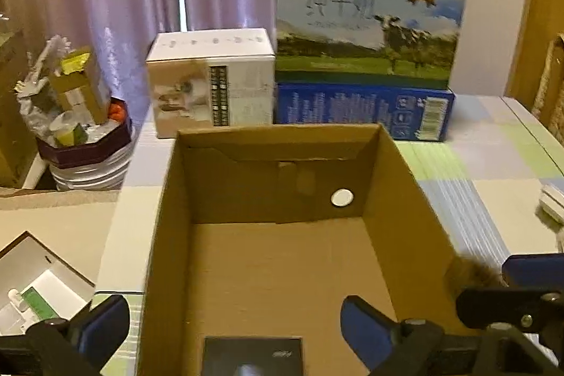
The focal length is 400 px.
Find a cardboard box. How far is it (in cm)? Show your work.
Position in the image: (209, 78)
Edges: (150, 87), (273, 71)
Span in the image = √((273 − 150)² + (87 − 71)²) = 124 px
Real span ≈ 18.0 cm
Distance from the camera = focal length × real span / span in the image = 400 × 18.0 / 124 = 58.1 cm
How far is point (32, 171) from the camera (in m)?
1.138
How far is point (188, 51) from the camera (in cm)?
55.1
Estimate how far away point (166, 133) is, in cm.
60.2
